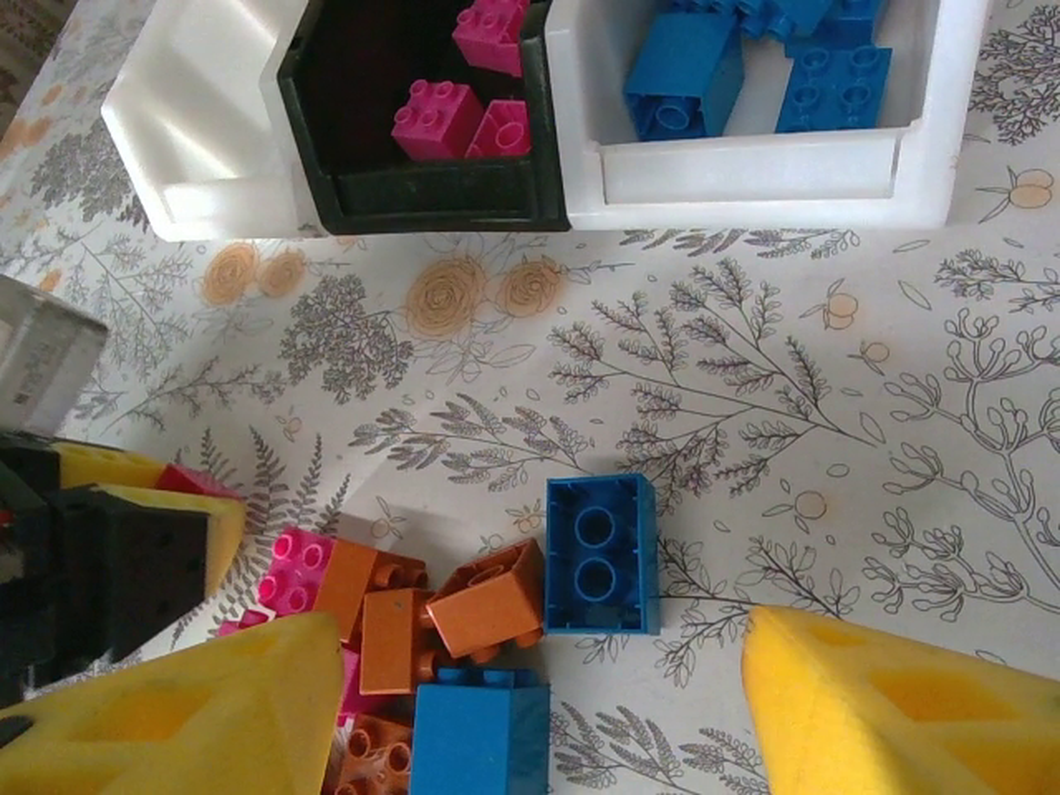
Determine the physical width of the blue lego.
[A] 0.035 m [B] 0.129 m [C] 0.018 m [D] 0.067 m
Answer:
[A]
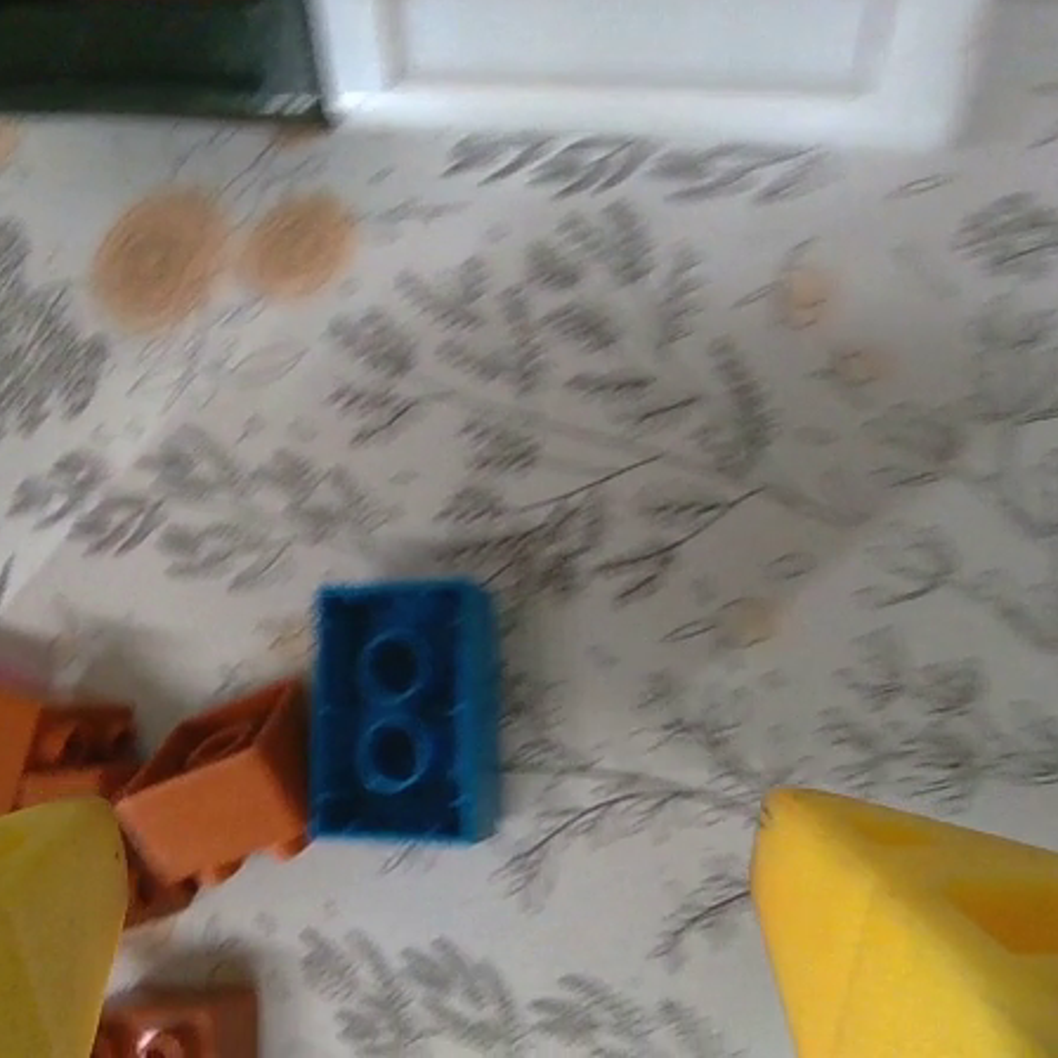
Determine the physical width of the blue brick.
[A] 0.018 m [B] 0.036 m
Answer:
[B]
